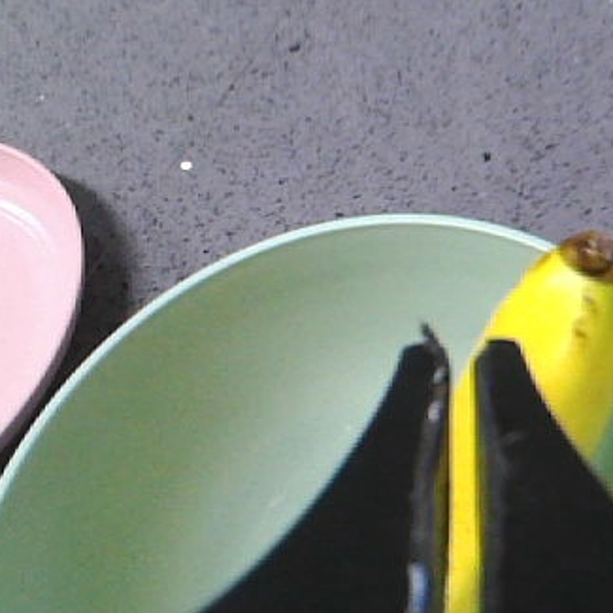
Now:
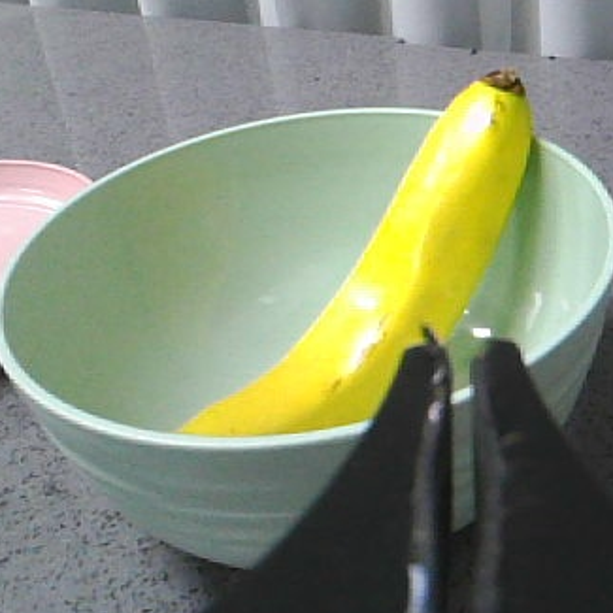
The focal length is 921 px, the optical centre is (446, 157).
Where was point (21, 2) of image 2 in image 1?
out of view
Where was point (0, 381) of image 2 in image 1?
hidden
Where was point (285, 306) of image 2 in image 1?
[320, 443]
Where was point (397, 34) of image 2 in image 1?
out of view
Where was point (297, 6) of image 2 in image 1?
out of view
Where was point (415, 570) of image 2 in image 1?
on the gripper
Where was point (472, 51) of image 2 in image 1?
out of view
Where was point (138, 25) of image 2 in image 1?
out of view
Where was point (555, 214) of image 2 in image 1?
out of view
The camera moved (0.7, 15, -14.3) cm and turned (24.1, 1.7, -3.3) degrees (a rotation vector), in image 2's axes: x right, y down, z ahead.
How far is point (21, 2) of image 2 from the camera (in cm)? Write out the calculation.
Match in image 1: out of view, so can't triangulate
Estimated depth: about 99.2 cm
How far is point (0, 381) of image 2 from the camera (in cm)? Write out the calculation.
Match in image 1: hidden, so can't triangulate
Estimated depth: about 39.8 cm
